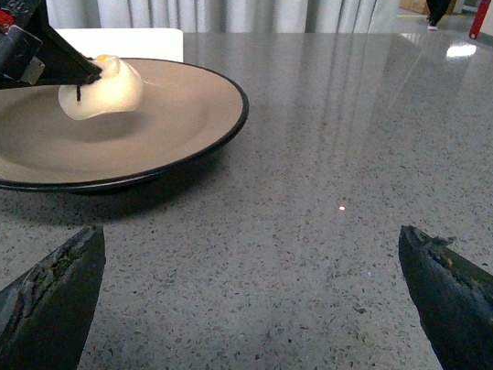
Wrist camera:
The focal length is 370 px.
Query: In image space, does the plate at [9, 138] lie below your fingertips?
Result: No.
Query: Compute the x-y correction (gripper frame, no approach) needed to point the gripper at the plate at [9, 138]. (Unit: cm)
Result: It's 15.8 centimetres left and 5.3 centimetres down.
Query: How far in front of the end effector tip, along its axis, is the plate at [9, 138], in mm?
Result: 159 millimetres from the fingertips.
